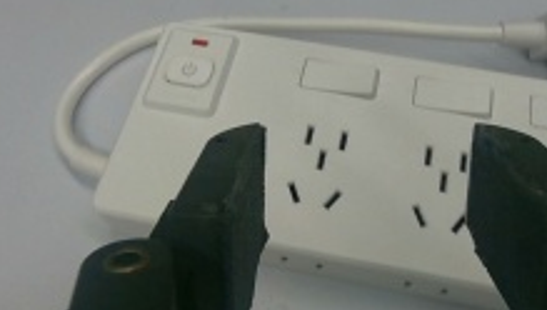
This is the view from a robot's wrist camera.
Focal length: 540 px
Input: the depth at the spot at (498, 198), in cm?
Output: 9 cm
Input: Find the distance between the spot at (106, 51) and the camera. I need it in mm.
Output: 250 mm
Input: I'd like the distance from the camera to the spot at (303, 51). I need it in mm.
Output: 216 mm
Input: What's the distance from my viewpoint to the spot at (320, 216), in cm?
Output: 19 cm
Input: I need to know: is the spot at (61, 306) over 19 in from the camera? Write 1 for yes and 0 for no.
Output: 0
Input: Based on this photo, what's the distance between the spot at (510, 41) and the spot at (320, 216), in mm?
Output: 110 mm
